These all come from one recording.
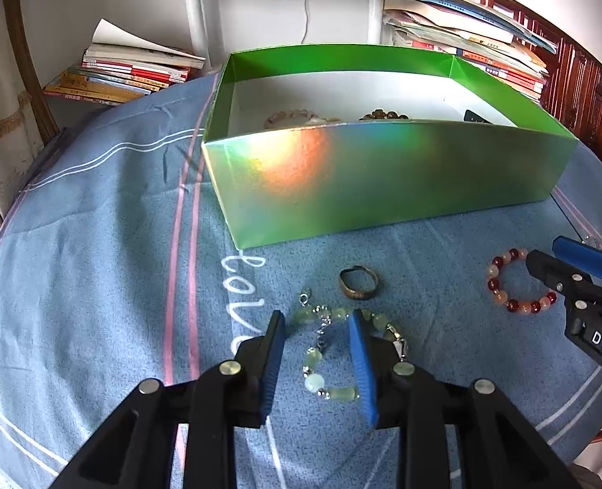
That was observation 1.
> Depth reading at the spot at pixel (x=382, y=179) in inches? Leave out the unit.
5.2
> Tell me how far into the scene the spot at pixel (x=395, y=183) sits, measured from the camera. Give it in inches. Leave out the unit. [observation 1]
5.3
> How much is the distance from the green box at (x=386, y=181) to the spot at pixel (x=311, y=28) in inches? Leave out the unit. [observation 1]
21.1
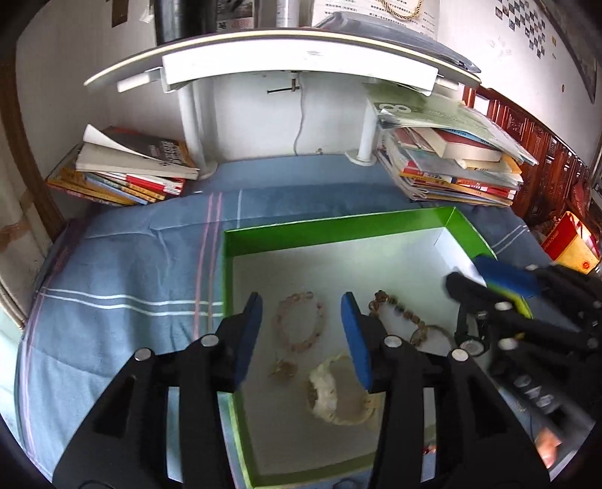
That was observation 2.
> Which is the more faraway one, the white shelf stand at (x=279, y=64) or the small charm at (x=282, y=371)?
small charm
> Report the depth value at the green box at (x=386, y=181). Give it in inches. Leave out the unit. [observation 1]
5.2
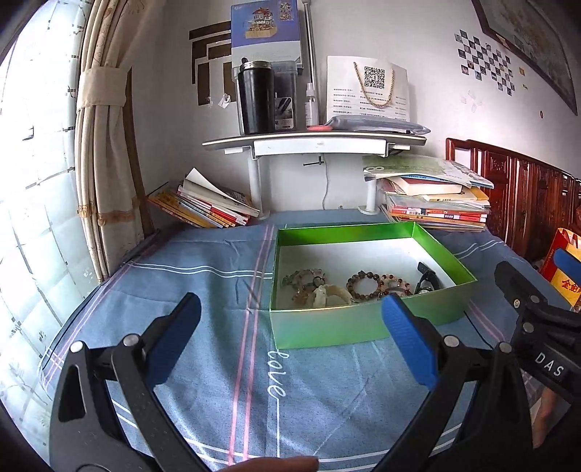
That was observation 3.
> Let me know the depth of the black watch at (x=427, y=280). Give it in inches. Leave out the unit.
13.3
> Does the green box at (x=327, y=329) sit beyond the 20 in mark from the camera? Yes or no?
no
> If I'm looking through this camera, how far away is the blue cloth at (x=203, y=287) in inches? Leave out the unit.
14.4
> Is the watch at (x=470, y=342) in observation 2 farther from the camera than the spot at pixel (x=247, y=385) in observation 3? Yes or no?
no
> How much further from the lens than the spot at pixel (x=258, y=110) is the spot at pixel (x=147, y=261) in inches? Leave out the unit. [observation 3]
2.5
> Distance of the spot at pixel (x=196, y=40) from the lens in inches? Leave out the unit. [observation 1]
14.7
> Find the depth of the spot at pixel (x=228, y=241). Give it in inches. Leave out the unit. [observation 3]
20.8
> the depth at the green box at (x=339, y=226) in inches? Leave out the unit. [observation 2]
8.8
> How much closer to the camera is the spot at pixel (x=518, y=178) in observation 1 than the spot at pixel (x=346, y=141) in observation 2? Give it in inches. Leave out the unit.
14.0
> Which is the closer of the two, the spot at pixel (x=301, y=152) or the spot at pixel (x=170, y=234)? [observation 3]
spot at pixel (x=301, y=152)
